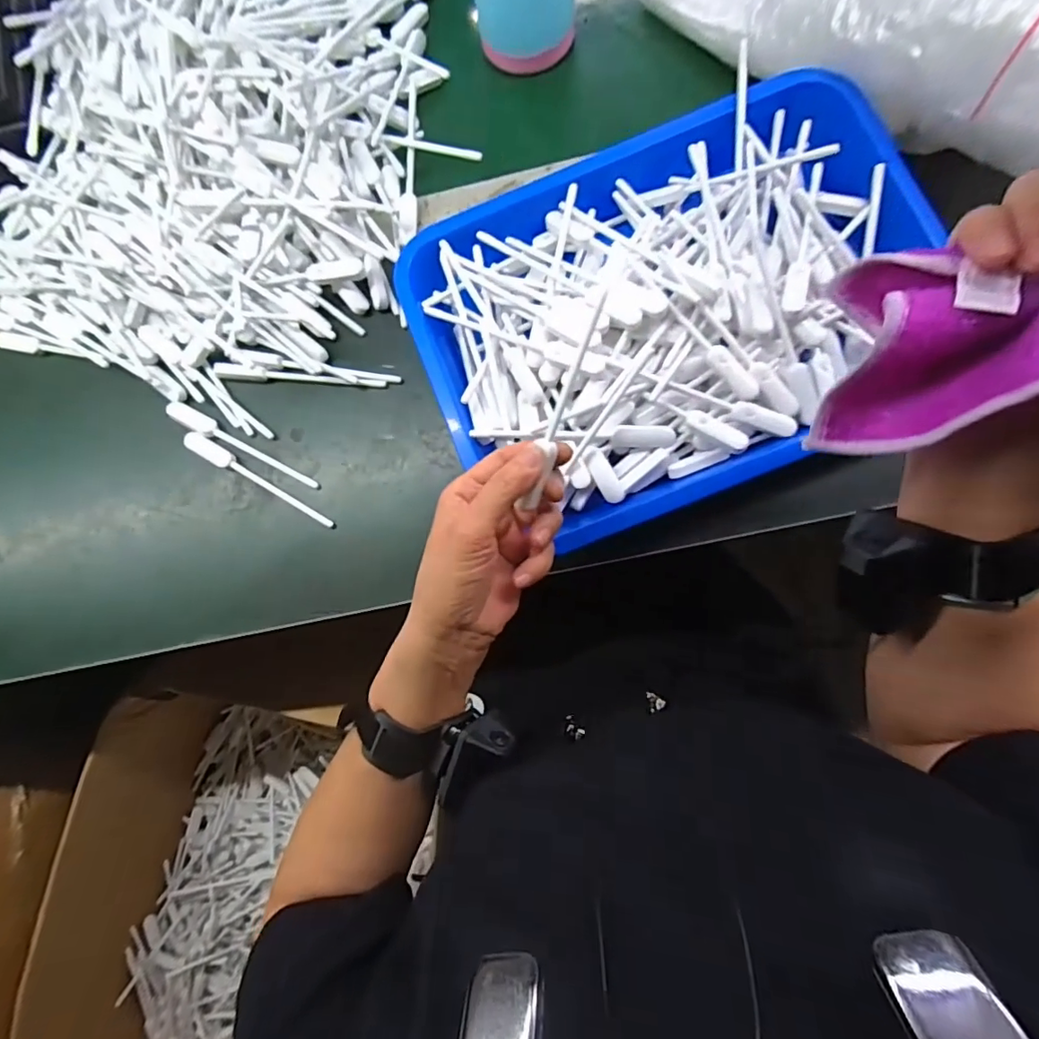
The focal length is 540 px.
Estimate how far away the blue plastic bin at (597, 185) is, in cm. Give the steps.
Edge pixels: (436, 404), (934, 209)
Actual size ≈ 40.0 cm
Size in the image = √((934 - 436)² + (404 - 209)²) = 535 px
Distance = focal length × actual size / size in the image = 540 × 40.0 / 535 = 40.4 cm
